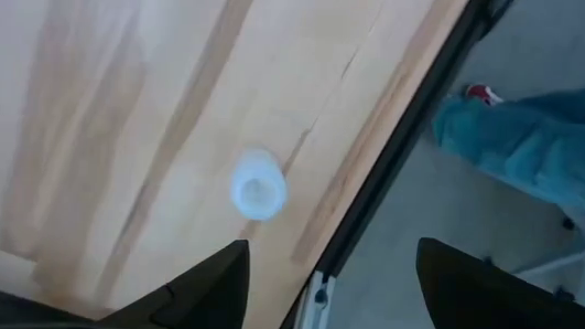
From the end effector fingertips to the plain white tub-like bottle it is 16.1 centimetres.
